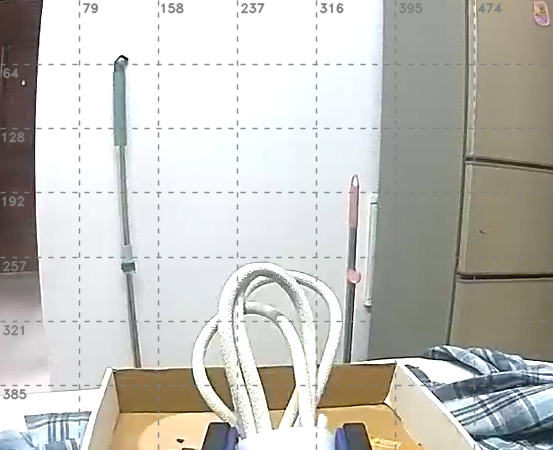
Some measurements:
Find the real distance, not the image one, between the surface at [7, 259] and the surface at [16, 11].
About 1.90 m
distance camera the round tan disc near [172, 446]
About 0.33 m
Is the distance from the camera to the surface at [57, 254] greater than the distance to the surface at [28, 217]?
No
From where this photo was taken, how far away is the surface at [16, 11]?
About 3.46 m
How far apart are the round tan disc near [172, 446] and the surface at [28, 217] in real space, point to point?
About 3.80 m
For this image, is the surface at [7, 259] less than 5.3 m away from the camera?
Yes
